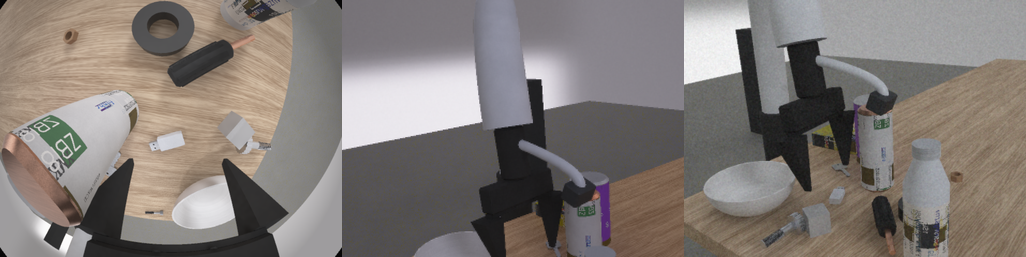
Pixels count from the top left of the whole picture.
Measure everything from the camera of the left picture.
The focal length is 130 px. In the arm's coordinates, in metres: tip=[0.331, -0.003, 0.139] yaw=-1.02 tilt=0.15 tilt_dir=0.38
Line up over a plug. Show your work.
Plug: pixel (168, 141)
Spot straight below the gripper: (176, 144)
Gap right in the image: about -0.012 m
Gap up in the image: about 0.010 m
Image right, in the arm's axes = (cos(yaw), sin(yaw)) = (cos(-1.02), sin(-1.02)) = (0.523, -0.852)
Image up, in the arm's axes = (-sin(yaw), cos(yaw)) = (0.852, 0.523)
Move = gap right * image right + gap up * image up = -0.012 * (0.523, -0.852) + 0.010 * (0.852, 0.523) = (0.002, 0.015) m
Goal = tip + move = (0.331, -0.003) + (0.002, 0.015) = (0.333, 0.012) m
Distance to move = sqrt(0.002^2 + 0.015^2) = 0.015 m
Already lined up (within 0.02 m)? 0.015 < 0.02, so yes
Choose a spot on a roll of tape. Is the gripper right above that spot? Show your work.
Roll of tape: pixel (160, 14)
Spot straight below the gripper: (176, 144)
Gap right in the image: about -0.023 m
Gap up in the image: about 0.156 m
Image right, in the arm's axes = (cos(yaw), sin(yaw)) = (cos(-1.02), sin(-1.02)) = (0.523, -0.852)
Image up, in the arm's axes = (-sin(yaw), cos(yaw)) = (0.852, 0.523)
Move = gap right * image right + gap up * image up = -0.023 * (0.523, -0.852) + 0.156 * (0.852, 0.523) = (0.121, 0.101) m
Goal = tip + move = (0.331, -0.003) + (0.121, 0.101) = (0.452, 0.098) m
Distance to move = sqrt(0.121^2 + 0.101^2) = 0.158 m
Lined up (within 0.02 m)? 0.158 >= 0.02, so no
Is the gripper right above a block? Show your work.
Block: pixel (236, 129)
Spot straight below the gripper: (176, 144)
Gap right in the image: about 0.064 m
Gap up in the image: about 0.033 m
Image right, in the arm's axes = (cos(yaw), sin(yaw)) = (cos(-1.02), sin(-1.02)) = (0.523, -0.852)
Image up, in the arm's axes = (-sin(yaw), cos(yaw)) = (0.852, 0.523)
Move = gap right * image right + gap up * image up = 0.064 * (0.523, -0.852) + 0.033 * (0.852, 0.523) = (0.062, -0.037) m
Goal = tip + move = (0.331, -0.003) + (0.062, -0.037) = (0.393, -0.040) m
Distance to move = sqrt(0.062^2 + (-0.037)^2) = 0.072 m
Lined up (within 0.02 m)? 0.072 >= 0.02, so no
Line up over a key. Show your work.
Key: pixel (112, 166)
Spot straight below the gripper: (176, 144)
Gap right in the image: about -0.096 m
Gap up in the image: about -0.040 m
Image right, in the arm's axes = (cos(yaw), sin(yaw)) = (cos(-1.02), sin(-1.02)) = (0.523, -0.852)
Image up, in the arm's axes = (-sin(yaw), cos(yaw)) = (0.852, 0.523)
Move = gap right * image right + gap up * image up = -0.096 * (0.523, -0.852) + (-0.040) * (0.852, 0.523) = (-0.084, 0.061) m
Goal = tip + move = (0.331, -0.003) + (-0.084, 0.061) = (0.247, 0.058) m
Distance to move = sqrt((-0.084)^2 + 0.061^2) = 0.104 m
Already lined up (within 0.02 m)? 0.104 >= 0.02, so no
